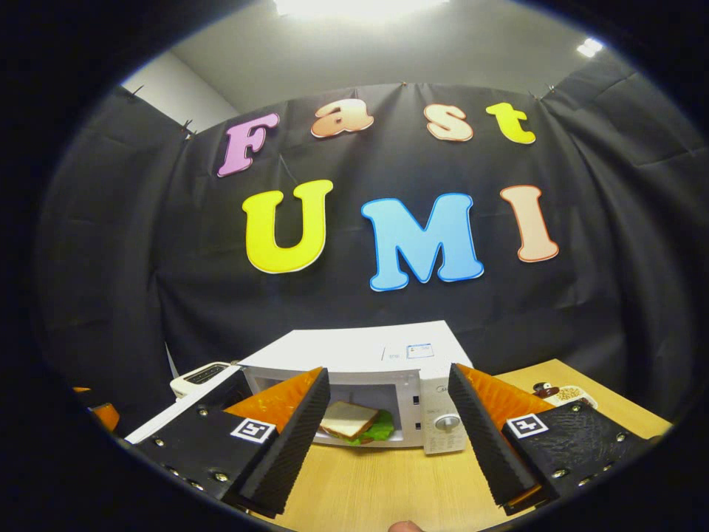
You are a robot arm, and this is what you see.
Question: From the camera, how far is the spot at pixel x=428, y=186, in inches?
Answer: Close to 26.9 inches.

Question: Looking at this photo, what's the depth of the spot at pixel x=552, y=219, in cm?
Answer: That's 59.1 centimeters.

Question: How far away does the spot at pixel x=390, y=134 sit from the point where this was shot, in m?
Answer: Maybe 0.724 meters.

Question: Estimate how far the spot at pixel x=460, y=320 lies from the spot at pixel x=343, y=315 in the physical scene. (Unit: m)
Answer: The distance is about 0.348 meters.

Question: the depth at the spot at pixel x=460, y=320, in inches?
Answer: Roughly 24.7 inches.

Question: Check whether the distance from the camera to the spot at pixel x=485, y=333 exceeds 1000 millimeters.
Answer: No.

